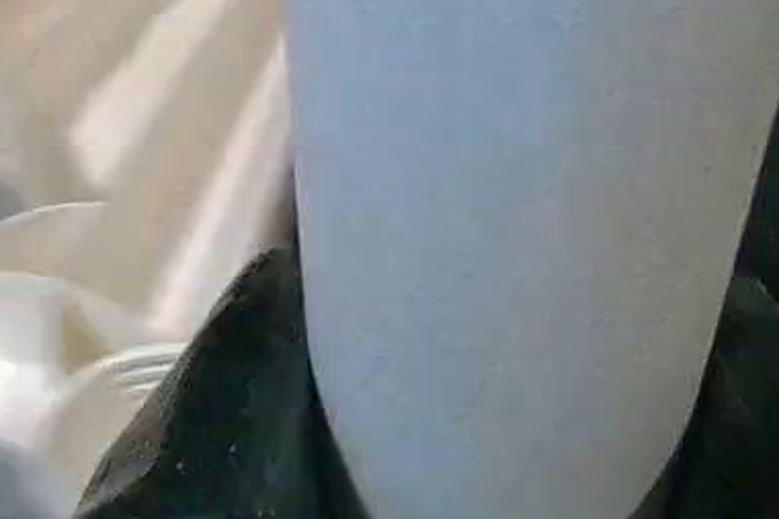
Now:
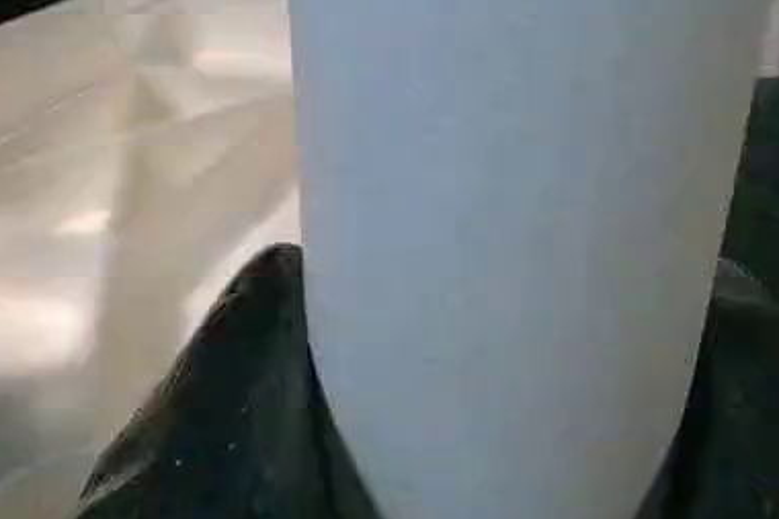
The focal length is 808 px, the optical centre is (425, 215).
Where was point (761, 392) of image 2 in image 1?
on the gripper
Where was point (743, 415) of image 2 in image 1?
on the gripper
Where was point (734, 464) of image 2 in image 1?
on the gripper
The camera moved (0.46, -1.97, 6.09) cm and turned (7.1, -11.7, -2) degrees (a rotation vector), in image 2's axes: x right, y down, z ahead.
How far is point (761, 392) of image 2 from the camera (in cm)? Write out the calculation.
Same point in image 1: it moves with the camera, so can't triangulate
Depth ≈ 6.2 cm
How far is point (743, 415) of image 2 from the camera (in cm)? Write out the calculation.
Same point in image 1: it moves with the camera, so can't triangulate
Depth ≈ 6.2 cm
